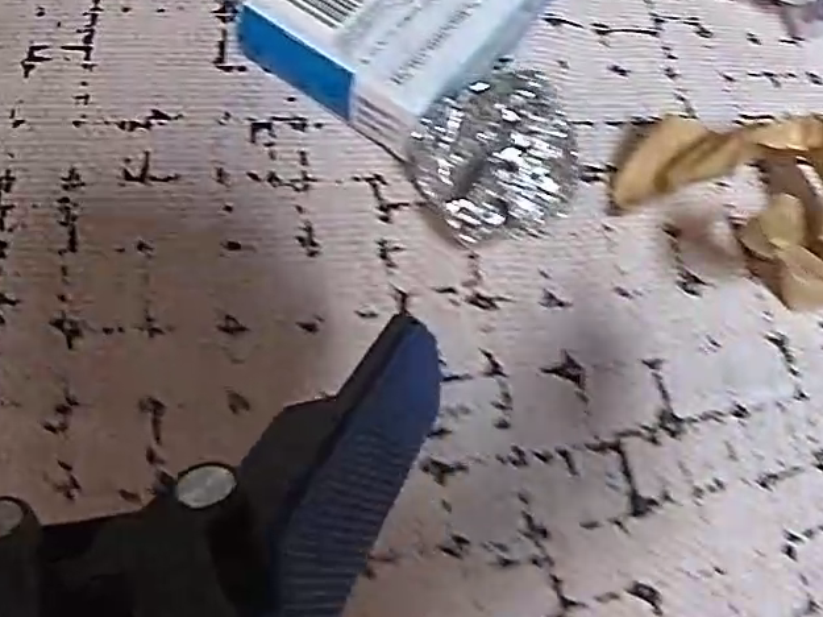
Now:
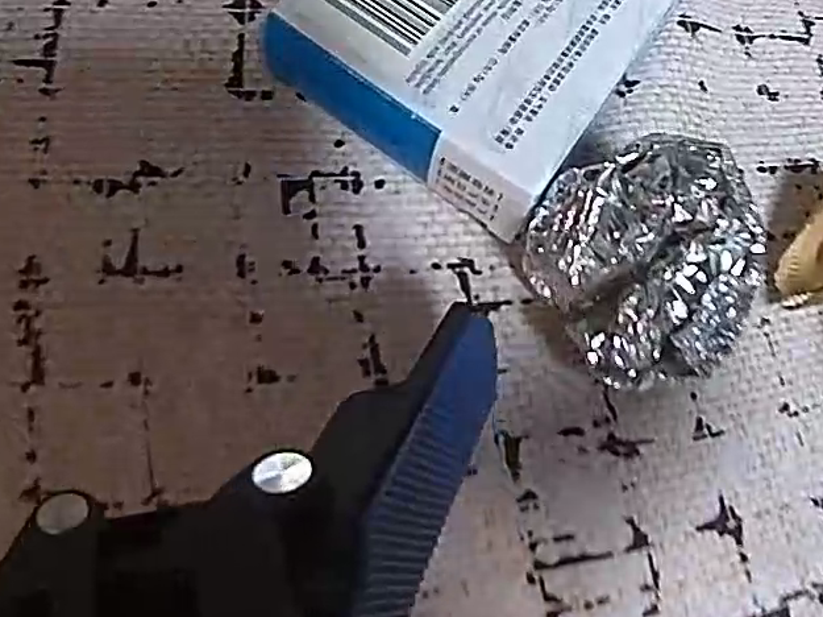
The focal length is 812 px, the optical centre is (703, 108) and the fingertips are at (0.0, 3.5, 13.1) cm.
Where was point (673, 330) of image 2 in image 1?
[502, 190]
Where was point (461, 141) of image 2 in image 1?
[369, 81]
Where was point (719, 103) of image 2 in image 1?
[576, 76]
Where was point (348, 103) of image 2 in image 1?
[296, 64]
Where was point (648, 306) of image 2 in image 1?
[487, 177]
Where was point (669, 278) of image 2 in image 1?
[500, 156]
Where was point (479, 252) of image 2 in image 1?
[386, 170]
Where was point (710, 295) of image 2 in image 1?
[529, 165]
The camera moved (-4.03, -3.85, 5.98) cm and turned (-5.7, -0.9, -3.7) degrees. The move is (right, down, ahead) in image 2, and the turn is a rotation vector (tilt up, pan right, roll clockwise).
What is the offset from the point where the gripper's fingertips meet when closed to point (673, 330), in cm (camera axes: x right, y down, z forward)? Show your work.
Same point in image 1: (502, 190)
Lens distortion: small
With the camera's turn undone = (502, 190) rotated by (5.7, 0.9, 3.7) degrees = (514, 96)
Shift in y = 96 - 330 = -234 px
Pixels from centre = 96 - 108 = -12 px
Depth = (focal length · move down - pixels from centre · move ahead) / shift = (812 · (-3.85) - (-12) · 5.98) / (-234) = (-3126.2 - (-71.76)) / (-234) = -3054.44 / (-234) = 13.1 cm
Right of the camera = (x - centre x) · depth / focal length = (673 - 703) · 13.1 / 812 = -0.5 cm
Down from the camera = (y - centre y) · depth / focal length = (330 - 108) · 13.1 / 812 = 3.6 cm
From the fingertips = (right, down, depth) - fingertips = (-0.5, 3.6, 13.1) - (0.0, 3.5, 13.1) = (-0.5, 0.1, 0.0) cm
Would closing now pinch that exact spot? yes
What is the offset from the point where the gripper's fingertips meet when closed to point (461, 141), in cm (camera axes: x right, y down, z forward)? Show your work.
Same point in image 1: (369, 81)
Lens distortion: noticeable, but triangulation still works here
With the camera's turn undone = (369, 81) rotated by (5.7, 0.9, 3.7) degrees = (386, -21)
Shift in y = -21 - 141 = -162 px
Pixels from centre = -21 - 108 = -129 px
Depth = (focal length · move down - pixels from centre · move ahead) / shift = (812 · (-3.85) - (-129) · 5.98) / (-162) = (-3126.2 - (-771.42)) / (-162) = -2354.78 / (-162) = 14.5 cm
Right of the camera = (x - centre x) · depth / focal length = (461 - 703) · 14.5 / 812 = -4.3 cm
Down from the camera = (y - centre y) · depth / focal length = (141 - 108) · 14.5 / 812 = 0.6 cm
From the fingertips = (right, down, depth) - fingertips = (-4.3, 0.6, 14.5) - (0.0, 3.5, 13.1) = (-4.3, -2.9, 1.4) cm
Would closing now pinch that exact spot? no
